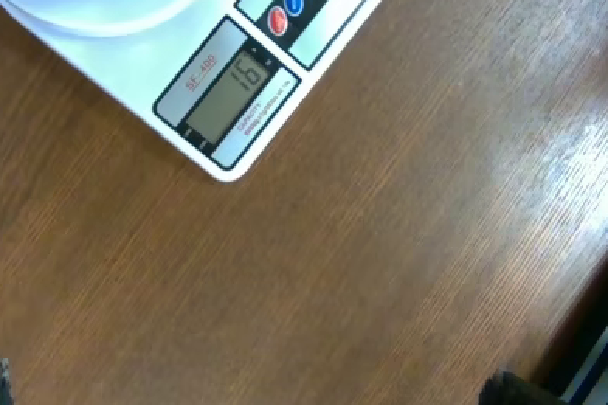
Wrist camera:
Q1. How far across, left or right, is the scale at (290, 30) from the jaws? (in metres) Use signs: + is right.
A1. +0.022

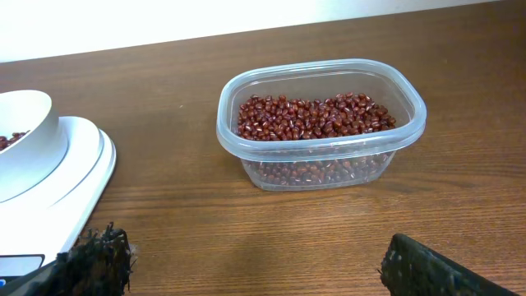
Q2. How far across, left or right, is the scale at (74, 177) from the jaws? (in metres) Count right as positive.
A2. -0.170

